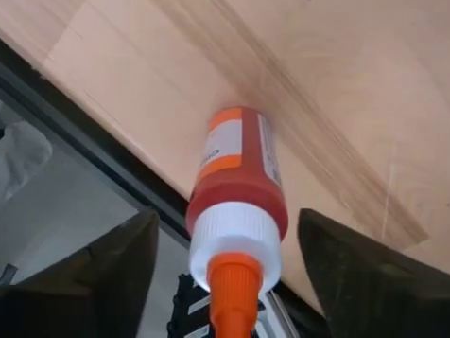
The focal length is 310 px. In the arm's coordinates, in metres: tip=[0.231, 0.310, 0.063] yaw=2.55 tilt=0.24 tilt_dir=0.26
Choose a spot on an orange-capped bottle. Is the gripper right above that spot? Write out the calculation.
Orange-capped bottle: pixel (235, 190)
Spot straight below the gripper: (244, 138)
Error right in the image ≈ 0.000 m
Error up in the image ≈ 0.021 m (as if seen from straight overhead; perspective puts the point's pixel below the landing spot)
Image right, in the arm's axes = (cos(yaw), sin(yaw)) = (cos(2.55), sin(2.55)) = (-0.830, 0.558)
Image up, in the arm's axes = (-sin(yaw), cos(yaw)) = (-0.558, -0.830)
Move = error right × image right + error up × image up = 0.000 × (-0.830, 0.558) + 0.021 × (-0.558, -0.830) = (-0.012, -0.017) m
Goal = tip + move = (0.231, 0.310) + (-0.012, -0.017) = (0.219, 0.293) m
Length of the move = √((-0.012)² + (-0.017)²) = 0.021 m
Lined up (within 0.02 m)? 0.021 ≥ 0.02, so no
